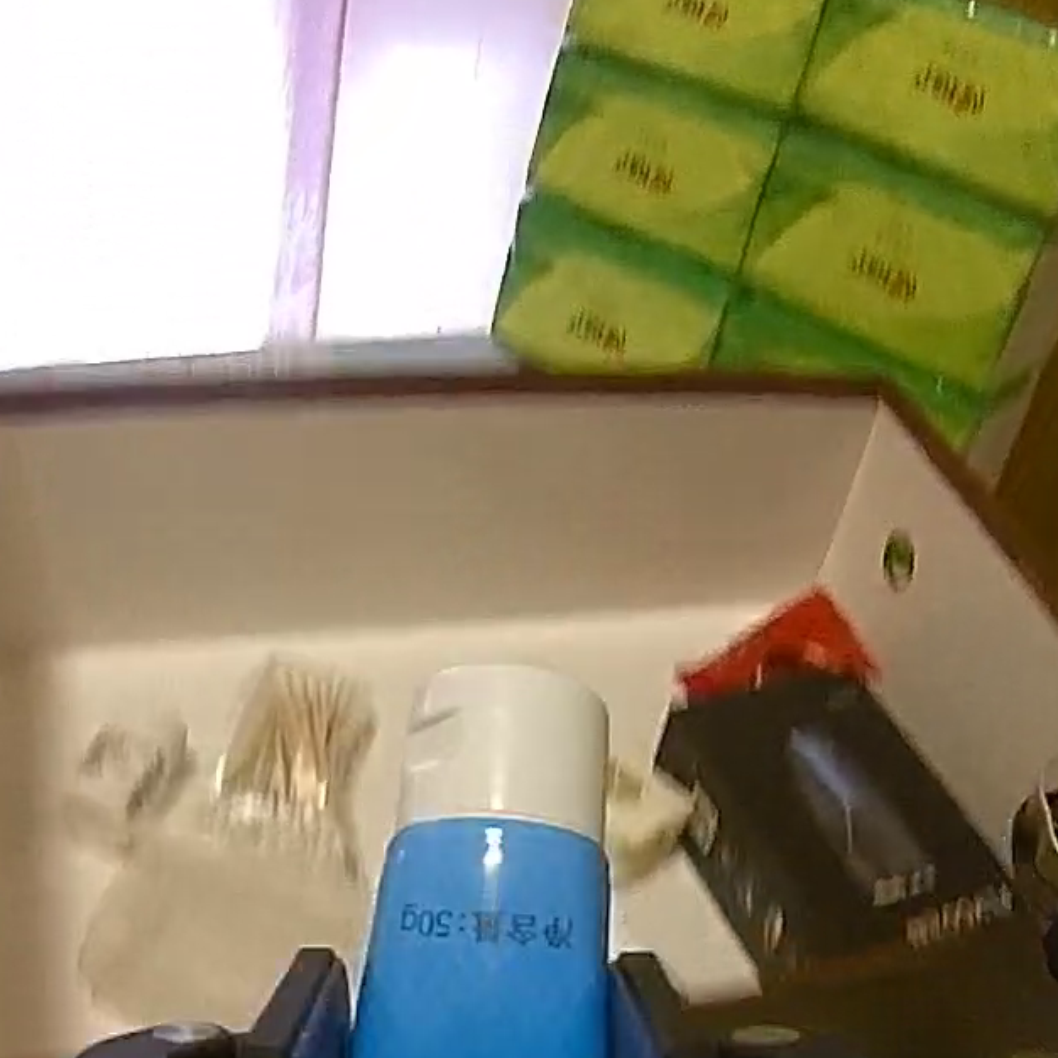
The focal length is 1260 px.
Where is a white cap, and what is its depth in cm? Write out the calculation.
Location: (496, 741)
Endpoints: (407, 741), (606, 756)
Apparent size = √((606 - 407)² + (756 - 741)²) = 200 px
Real size ≈ 2.6 cm
Distance = focal length × real size / apparent size = 1260 × 2.6 / 200 = 16.4 cm
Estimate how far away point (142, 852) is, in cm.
38.4
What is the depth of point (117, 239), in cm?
137.0
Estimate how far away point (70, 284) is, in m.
1.395
